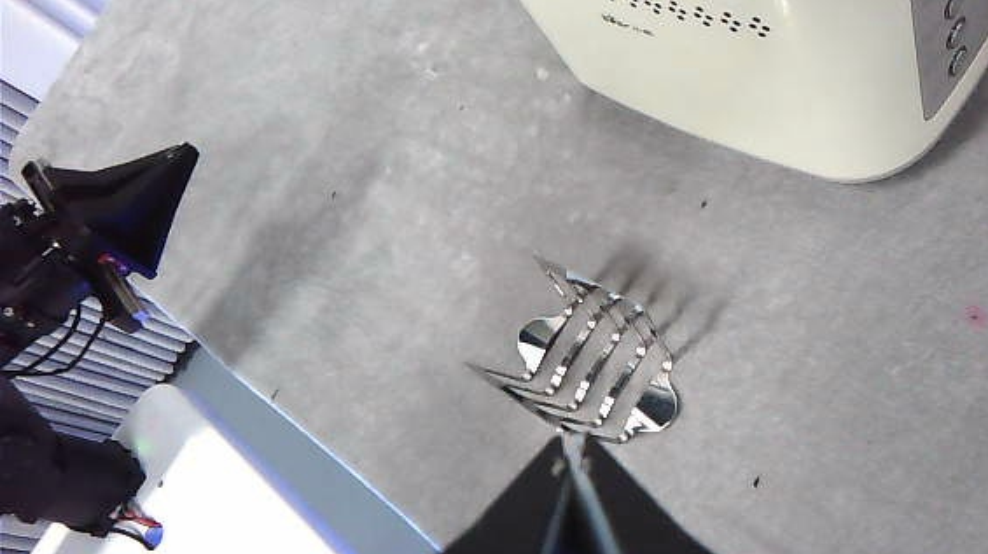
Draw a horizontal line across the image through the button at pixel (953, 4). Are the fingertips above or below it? below
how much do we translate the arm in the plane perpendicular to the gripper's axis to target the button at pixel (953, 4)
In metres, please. 0.157 m right; 0.069 m up
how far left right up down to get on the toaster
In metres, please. 0.090 m right; 0.061 m up
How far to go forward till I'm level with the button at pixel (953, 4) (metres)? 0.246 m
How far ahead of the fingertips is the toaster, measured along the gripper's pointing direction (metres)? 0.218 m
